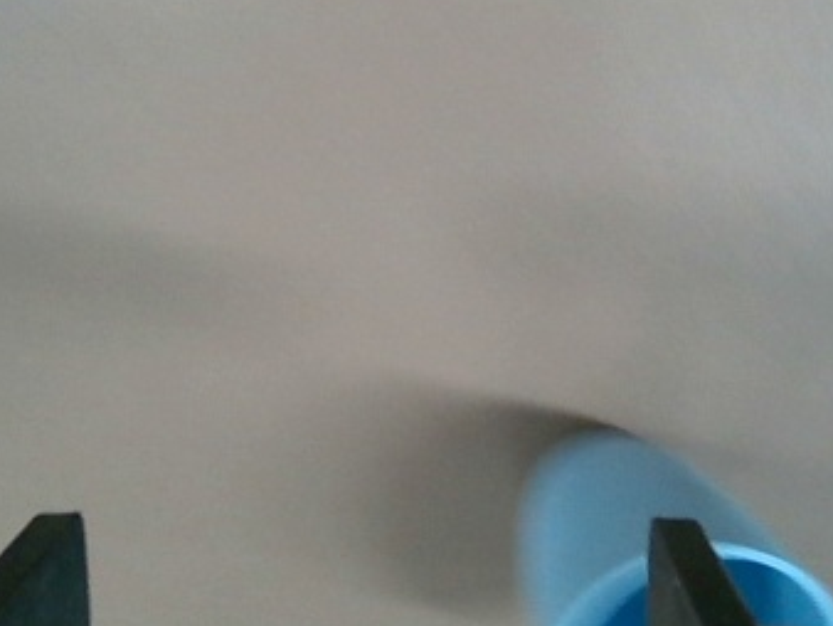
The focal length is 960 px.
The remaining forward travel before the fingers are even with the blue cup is 0.118 m.
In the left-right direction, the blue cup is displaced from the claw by 0.061 m right.
